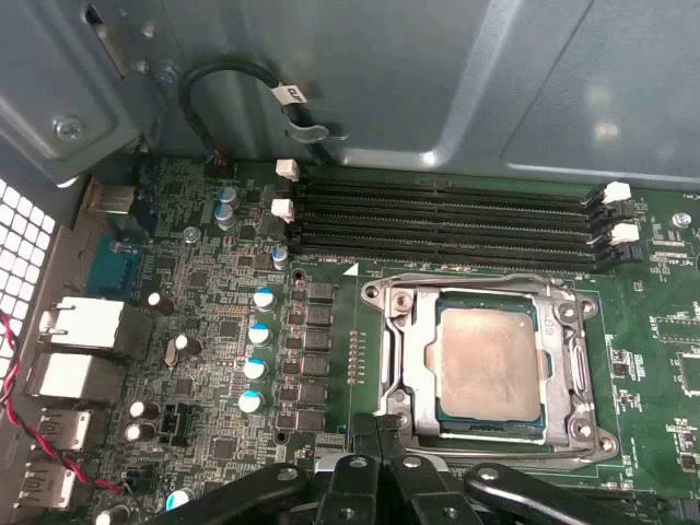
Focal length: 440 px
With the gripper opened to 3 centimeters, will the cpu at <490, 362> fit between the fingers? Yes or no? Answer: no
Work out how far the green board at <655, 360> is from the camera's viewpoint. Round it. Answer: Roughly 18 centimeters from the viewpoint.
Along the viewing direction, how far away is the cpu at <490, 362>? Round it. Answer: Estimated at 17 centimeters.
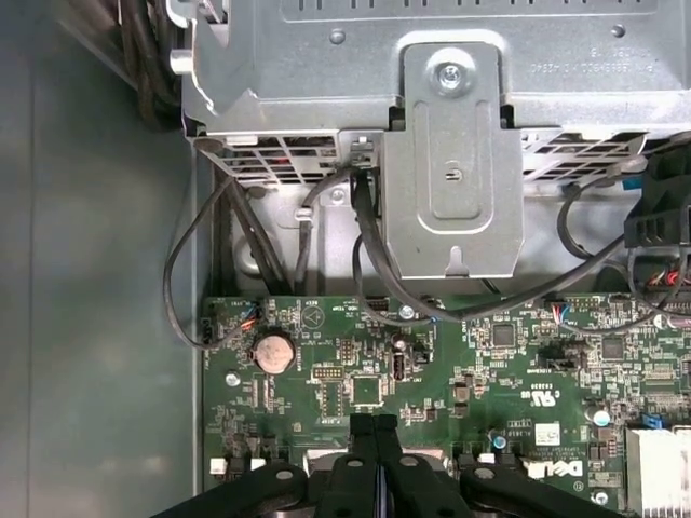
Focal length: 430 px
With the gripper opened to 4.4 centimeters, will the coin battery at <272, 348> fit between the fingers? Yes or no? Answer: yes
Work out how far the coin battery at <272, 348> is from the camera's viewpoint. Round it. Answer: Roughly 23 centimeters from the viewpoint.
